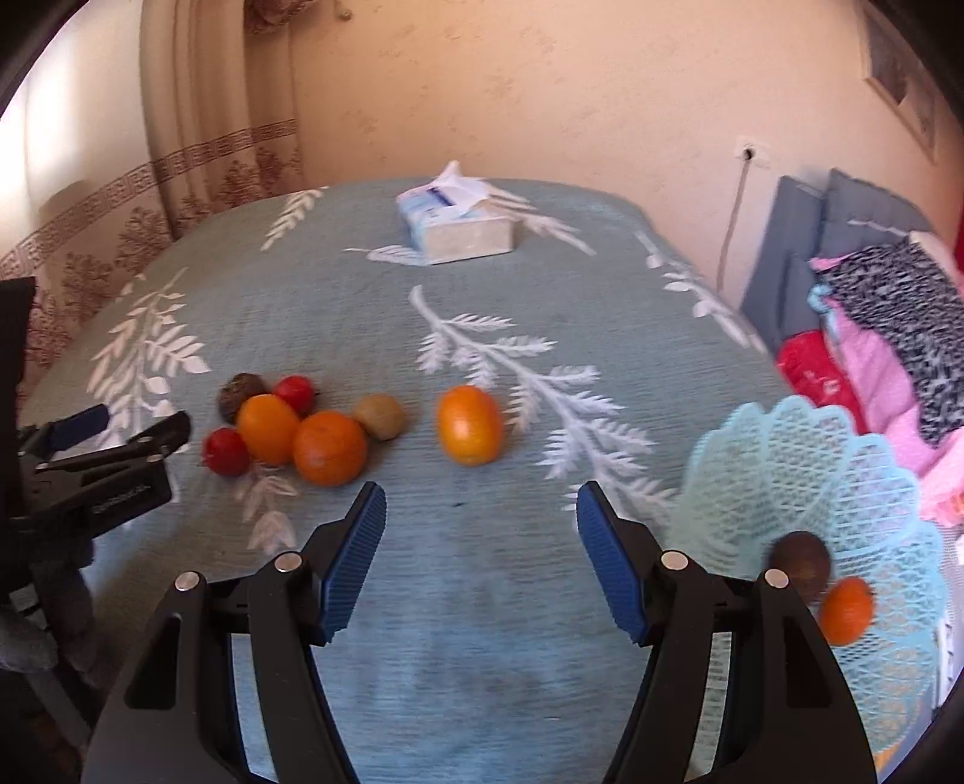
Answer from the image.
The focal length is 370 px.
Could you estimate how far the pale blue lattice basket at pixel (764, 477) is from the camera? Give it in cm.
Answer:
Around 15.9 cm.
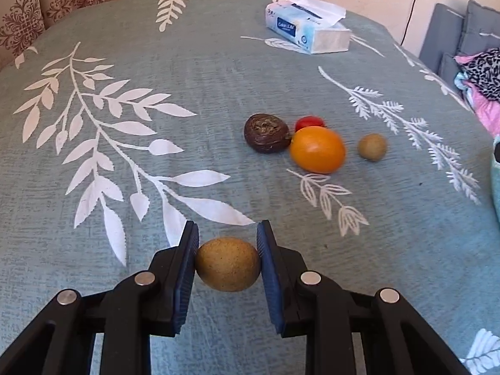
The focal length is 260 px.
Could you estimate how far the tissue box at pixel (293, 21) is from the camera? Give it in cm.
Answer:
Around 36.1 cm.
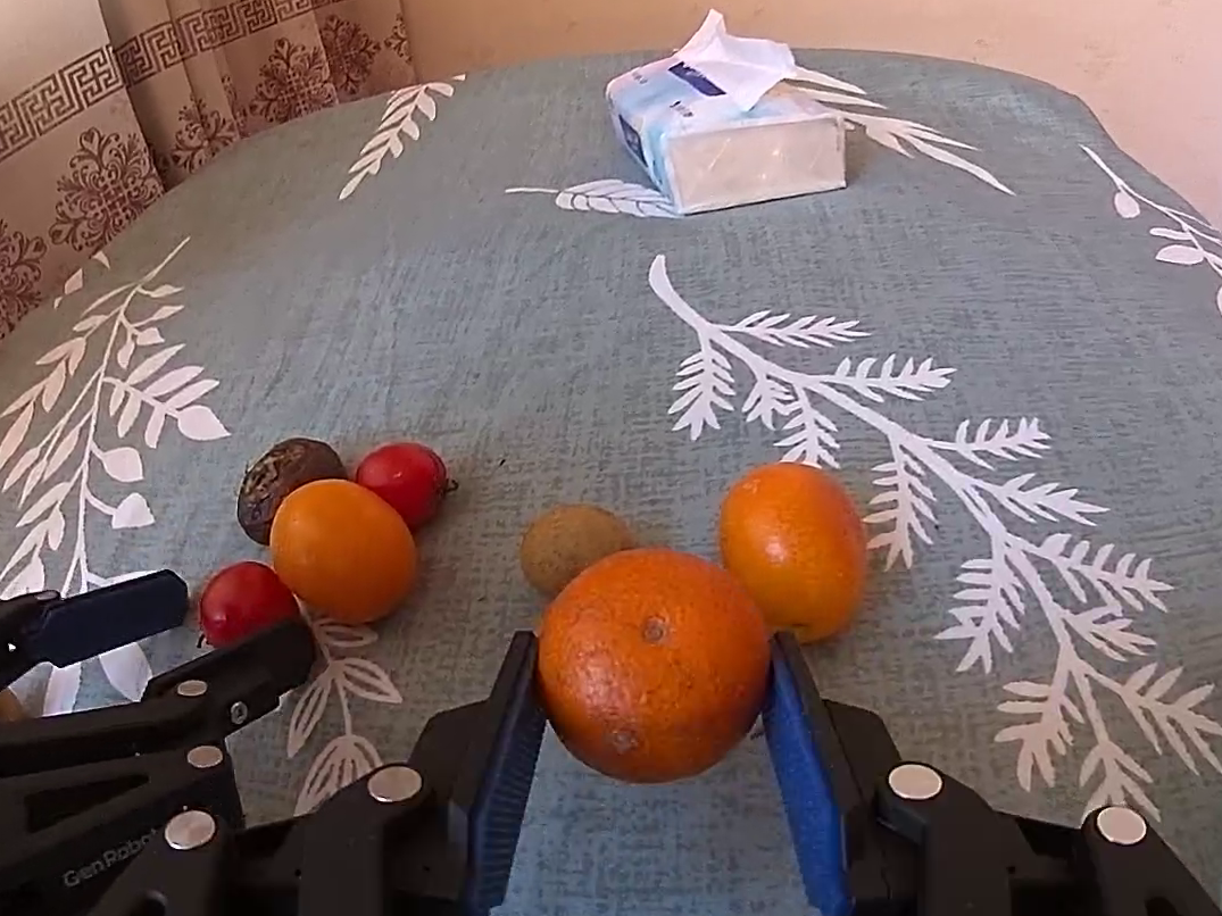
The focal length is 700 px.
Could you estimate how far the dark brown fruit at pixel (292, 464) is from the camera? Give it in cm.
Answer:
Around 20.0 cm.
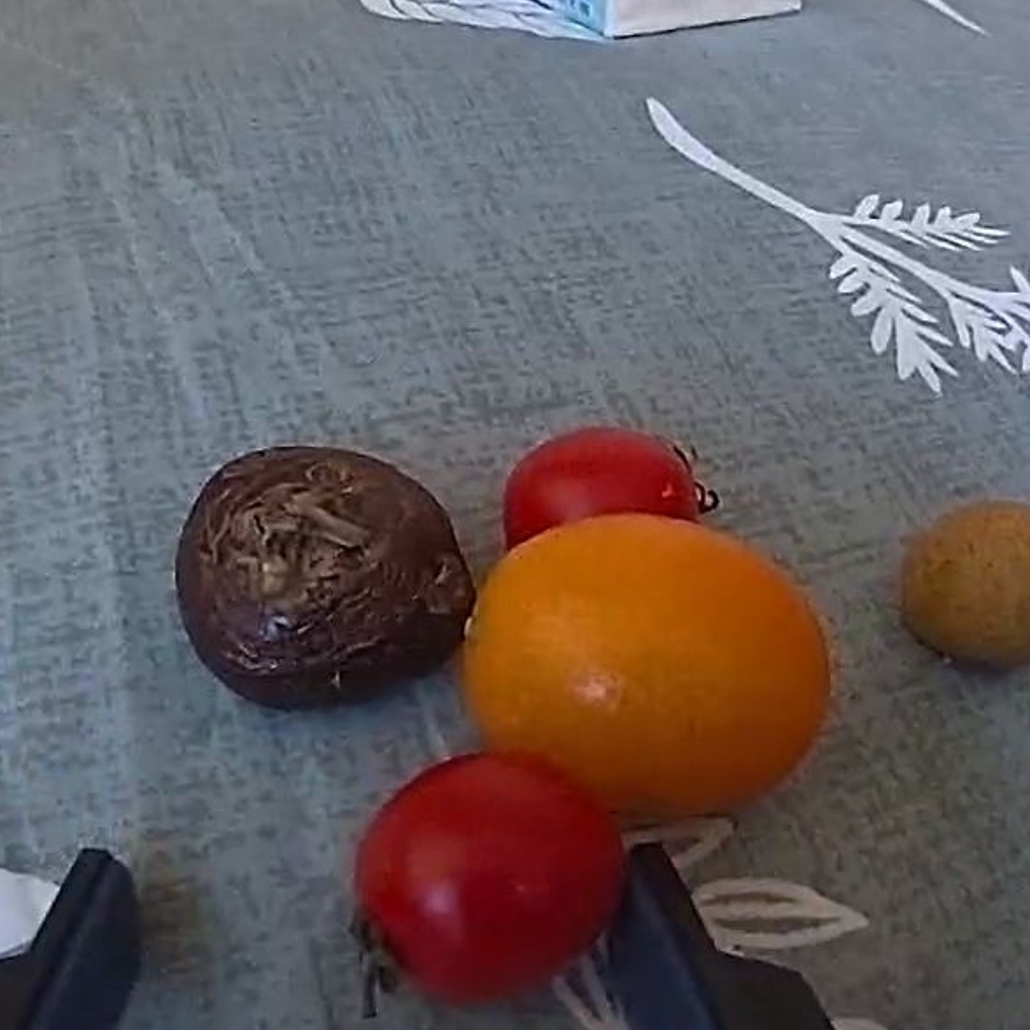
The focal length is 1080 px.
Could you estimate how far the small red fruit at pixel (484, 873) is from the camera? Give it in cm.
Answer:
Around 10.8 cm.
